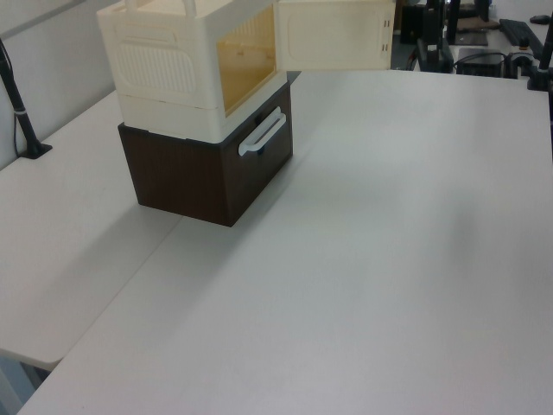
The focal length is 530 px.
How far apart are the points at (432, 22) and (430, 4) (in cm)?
3.7
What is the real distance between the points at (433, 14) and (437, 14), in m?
0.007
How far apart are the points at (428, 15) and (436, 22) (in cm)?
2.0
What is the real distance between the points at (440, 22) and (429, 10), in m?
0.05
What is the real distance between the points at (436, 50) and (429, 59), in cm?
2.0
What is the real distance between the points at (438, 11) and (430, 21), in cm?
2.0
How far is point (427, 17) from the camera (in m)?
0.94
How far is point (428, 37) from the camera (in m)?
0.97
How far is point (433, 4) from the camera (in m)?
0.96
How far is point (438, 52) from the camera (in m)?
0.99
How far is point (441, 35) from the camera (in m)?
1.06
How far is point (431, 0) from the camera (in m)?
0.95
